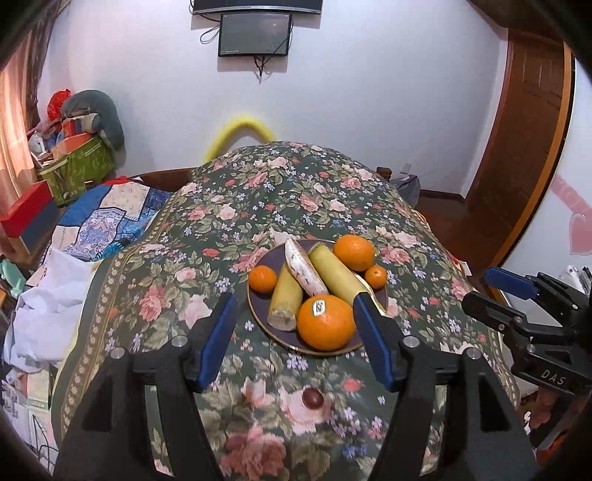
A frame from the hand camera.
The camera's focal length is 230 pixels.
Check whether the distance from the camera to the flowered cloth at (296, 192) is below 1 meter. Format: JSON Answer: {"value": true}
What is the Euclidean distance between the loose grape at (313, 397) and the stickered orange at (325, 322) in m? Format: JSON Answer: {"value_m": 0.083}
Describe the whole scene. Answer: A room with pale walls has a large cloth-covered surface in the middle, with a plate of fruit and other produce on it. Black gripper arms with blue pads reach in from the bottom, and another arm is visible at the right. Assorted belongings are piled up along the left side.
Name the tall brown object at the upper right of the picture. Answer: It is a wooden door.
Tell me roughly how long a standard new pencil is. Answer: A standard new pencil is about 19 centimetres long.
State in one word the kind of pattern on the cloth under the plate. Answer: Floral
